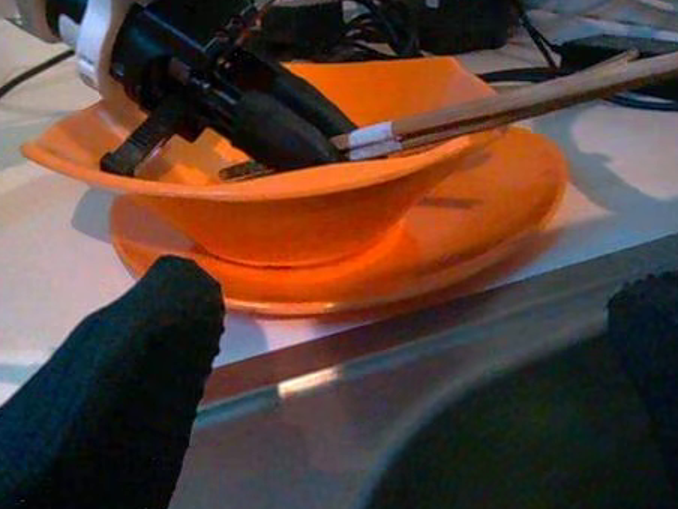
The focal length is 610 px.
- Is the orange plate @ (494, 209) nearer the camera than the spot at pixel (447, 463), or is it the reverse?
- The spot at pixel (447, 463), by the look of it.
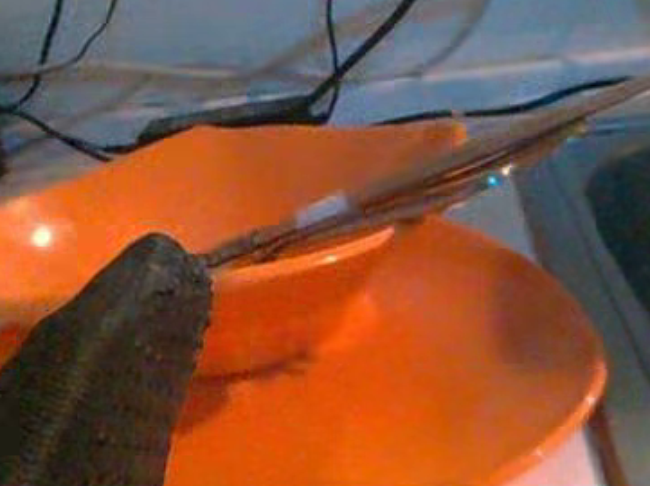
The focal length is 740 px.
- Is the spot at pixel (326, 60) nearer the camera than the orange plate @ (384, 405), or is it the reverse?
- The orange plate @ (384, 405), by the look of it.
